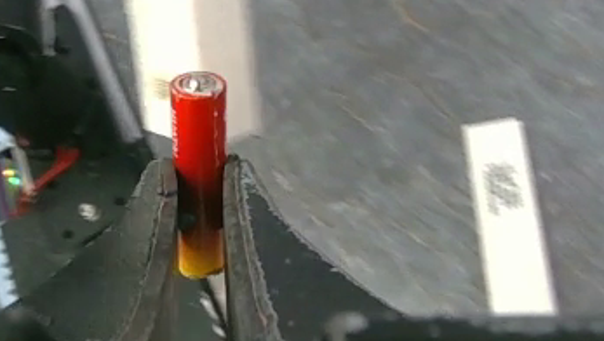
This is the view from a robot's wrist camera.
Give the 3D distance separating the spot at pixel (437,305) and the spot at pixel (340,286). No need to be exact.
31 centimeters
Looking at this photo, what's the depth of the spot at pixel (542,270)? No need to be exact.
38 centimeters
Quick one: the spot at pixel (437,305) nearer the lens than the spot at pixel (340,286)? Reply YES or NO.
NO
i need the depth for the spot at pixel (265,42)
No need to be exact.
49 centimeters
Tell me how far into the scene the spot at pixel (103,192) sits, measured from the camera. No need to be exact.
47 centimeters
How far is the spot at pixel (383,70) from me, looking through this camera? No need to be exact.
45 centimeters
